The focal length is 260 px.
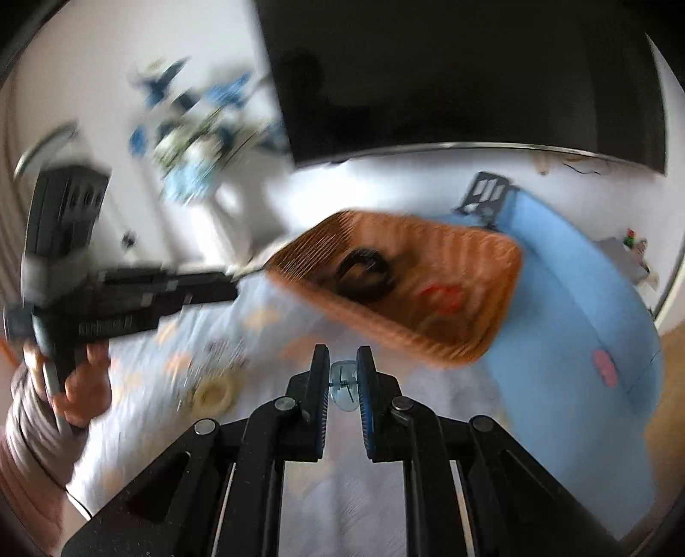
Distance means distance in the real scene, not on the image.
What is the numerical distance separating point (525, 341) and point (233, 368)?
13.45 inches

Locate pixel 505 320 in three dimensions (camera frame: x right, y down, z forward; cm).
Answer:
(19.1, 4.1, 26.3)

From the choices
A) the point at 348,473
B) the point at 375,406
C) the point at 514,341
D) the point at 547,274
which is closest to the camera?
the point at 375,406

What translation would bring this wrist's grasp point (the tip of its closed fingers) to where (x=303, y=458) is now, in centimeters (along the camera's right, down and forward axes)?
(-1.2, 1.2, -6.8)

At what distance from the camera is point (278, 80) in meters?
0.271

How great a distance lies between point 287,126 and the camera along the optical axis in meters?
0.313

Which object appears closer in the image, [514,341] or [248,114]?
[514,341]

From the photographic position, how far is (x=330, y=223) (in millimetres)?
407

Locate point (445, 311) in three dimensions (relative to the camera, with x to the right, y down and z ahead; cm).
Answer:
(11.2, 2.8, 26.7)

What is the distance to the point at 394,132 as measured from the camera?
12.22 inches

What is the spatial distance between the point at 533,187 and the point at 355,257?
17.26 inches

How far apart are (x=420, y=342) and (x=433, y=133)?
28.6 centimetres

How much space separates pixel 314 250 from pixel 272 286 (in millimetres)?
89

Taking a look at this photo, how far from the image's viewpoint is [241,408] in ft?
0.803

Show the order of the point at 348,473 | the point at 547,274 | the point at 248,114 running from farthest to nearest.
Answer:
the point at 248,114 > the point at 547,274 > the point at 348,473

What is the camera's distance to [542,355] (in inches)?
8.34

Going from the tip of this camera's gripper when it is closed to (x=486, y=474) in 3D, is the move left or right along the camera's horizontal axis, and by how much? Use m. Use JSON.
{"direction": "right", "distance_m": 0.033}

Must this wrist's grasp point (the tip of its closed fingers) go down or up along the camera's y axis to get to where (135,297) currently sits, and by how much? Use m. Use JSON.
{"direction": "up", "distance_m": 0.030}

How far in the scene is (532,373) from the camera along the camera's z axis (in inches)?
7.90

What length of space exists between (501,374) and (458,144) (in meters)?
0.303

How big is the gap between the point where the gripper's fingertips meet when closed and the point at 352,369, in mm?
8

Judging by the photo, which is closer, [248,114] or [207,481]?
[207,481]

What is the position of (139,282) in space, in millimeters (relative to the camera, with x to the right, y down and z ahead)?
(-159, -2, 164)

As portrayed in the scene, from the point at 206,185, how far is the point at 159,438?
1.173 feet

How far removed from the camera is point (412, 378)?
0.237 m

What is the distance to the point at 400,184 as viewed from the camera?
0.457 metres

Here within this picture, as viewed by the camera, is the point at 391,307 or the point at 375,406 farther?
the point at 391,307
